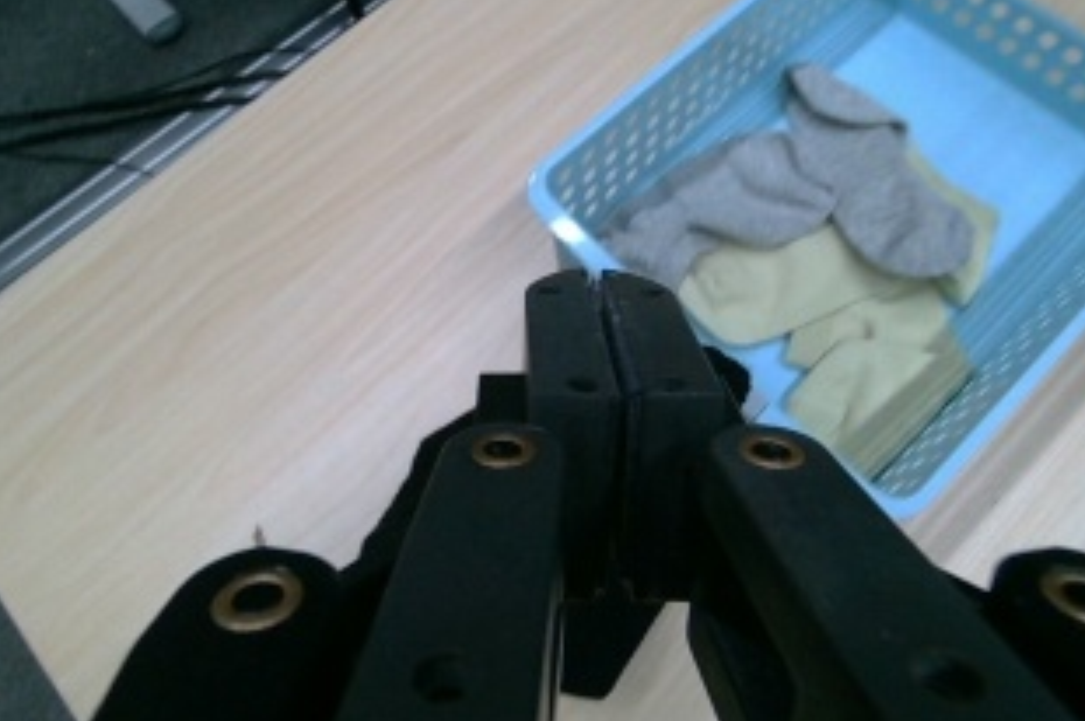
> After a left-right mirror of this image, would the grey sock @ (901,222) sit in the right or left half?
Left.
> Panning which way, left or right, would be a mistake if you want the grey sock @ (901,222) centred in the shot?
Left.
